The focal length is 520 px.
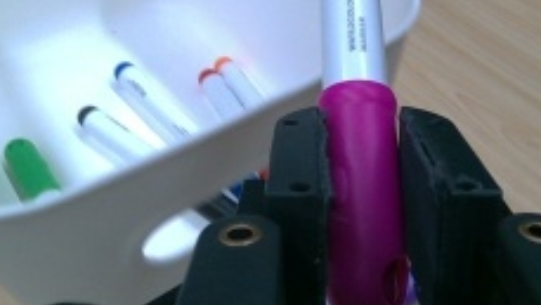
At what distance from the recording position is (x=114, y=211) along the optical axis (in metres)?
0.144

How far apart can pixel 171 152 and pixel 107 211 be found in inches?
0.92

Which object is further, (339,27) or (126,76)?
(126,76)

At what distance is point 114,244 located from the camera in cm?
15.7

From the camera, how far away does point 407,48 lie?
38.1 cm

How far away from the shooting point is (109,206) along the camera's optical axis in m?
0.142

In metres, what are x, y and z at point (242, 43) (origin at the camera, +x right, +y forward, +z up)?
(-0.019, 0.350, 0.075)

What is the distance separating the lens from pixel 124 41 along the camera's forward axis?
37.4 cm

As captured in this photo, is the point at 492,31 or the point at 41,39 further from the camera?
the point at 492,31

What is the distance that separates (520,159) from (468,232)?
0.927ft

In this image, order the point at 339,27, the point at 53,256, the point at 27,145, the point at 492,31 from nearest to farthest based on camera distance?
the point at 339,27, the point at 53,256, the point at 27,145, the point at 492,31

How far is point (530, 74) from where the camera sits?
36.6 centimetres

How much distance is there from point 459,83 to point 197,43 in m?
0.192

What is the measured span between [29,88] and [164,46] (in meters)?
0.091

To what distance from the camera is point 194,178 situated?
0.155 meters

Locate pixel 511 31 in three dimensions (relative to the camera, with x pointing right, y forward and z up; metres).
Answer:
(0.196, 0.396, 0.098)

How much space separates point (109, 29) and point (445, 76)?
24.7 cm

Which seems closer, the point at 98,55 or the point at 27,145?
the point at 27,145

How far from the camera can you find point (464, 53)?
0.380m

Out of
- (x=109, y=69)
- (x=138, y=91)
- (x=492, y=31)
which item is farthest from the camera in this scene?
(x=492, y=31)

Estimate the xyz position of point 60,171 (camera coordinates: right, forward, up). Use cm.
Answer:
(-12.0, 30.9, -1.0)

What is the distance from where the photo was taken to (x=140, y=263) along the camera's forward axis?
6.88 inches

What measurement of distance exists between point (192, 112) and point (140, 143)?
0.037m
